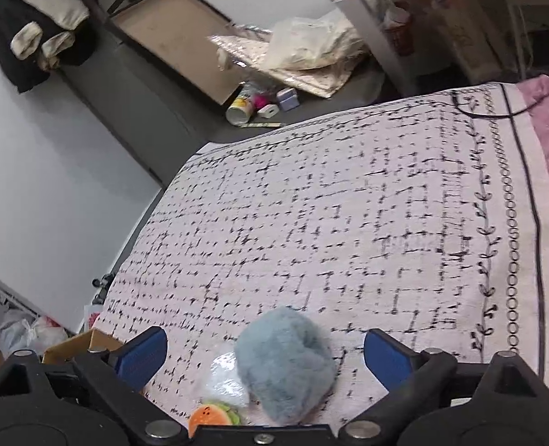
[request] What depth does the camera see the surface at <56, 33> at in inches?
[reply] 36.2in.
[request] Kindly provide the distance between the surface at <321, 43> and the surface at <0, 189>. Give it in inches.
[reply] 53.0in.
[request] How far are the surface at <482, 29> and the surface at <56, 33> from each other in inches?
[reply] 52.7in.
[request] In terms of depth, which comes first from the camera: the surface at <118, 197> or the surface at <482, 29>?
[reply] The surface at <482, 29>.
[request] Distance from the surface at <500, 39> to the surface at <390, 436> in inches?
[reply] 34.8in.
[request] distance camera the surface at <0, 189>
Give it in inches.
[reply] 43.1in.
